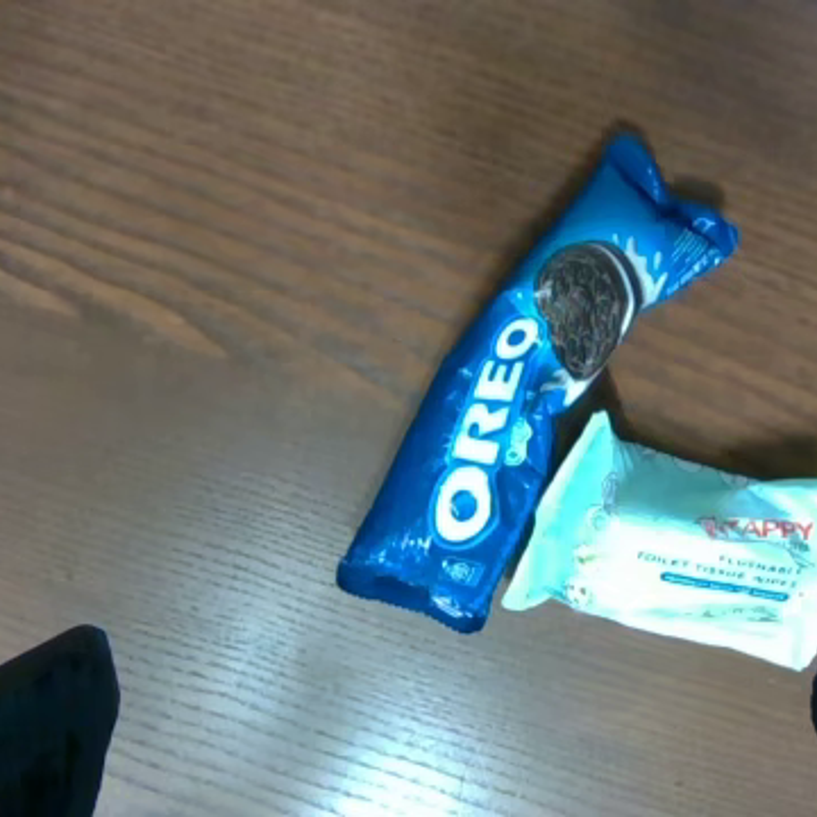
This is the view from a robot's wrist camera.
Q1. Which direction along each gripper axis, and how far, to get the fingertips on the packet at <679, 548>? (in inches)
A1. Right: 3.0 inches, down: 3.4 inches, forward: 5.6 inches

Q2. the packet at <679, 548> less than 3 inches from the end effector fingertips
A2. No

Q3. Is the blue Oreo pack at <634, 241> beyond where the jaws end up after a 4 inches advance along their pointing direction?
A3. Yes

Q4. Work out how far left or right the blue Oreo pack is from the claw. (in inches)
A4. Right: 2.4 inches

